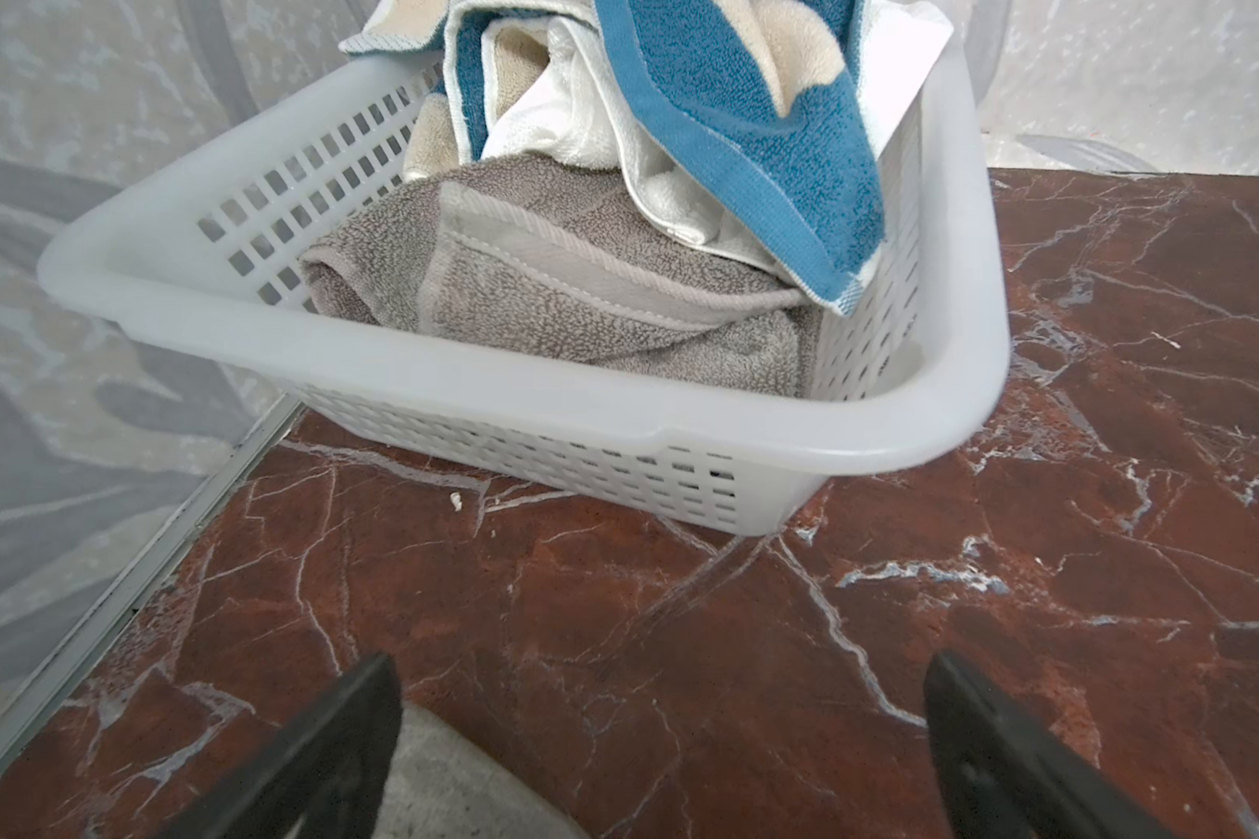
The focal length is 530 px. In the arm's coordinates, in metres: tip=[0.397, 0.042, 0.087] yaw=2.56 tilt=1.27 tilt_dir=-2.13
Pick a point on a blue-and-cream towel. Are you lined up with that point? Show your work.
Blue-and-cream towel: at (725, 115)
Where the gripper would land if lowered straight down: (677, 792)
Gap right in the image ≈ 0.027 m
Gap up in the image ≈ 0.152 m
Image right, in the arm's axes = (cos(yaw), sin(yaw)) = (cos(2.56), sin(2.56)) = (-0.836, 0.549)
Image up, in the arm's axes = (-sin(yaw), cos(yaw)) = (-0.549, -0.836)
Move = gap right * image right + gap up * image up = 0.027 * (-0.836, 0.549) + 0.152 * (-0.549, -0.836) = (-0.106, -0.112) m
Target = tip + move = (0.397, 0.042) + (-0.106, -0.112) = (0.291, -0.070) m
Length of the move = sqrt((-0.106)^2 + (-0.112)^2) = 0.154 m
Lined up (within 0.02 m)? 0.154 >= 0.02, so no
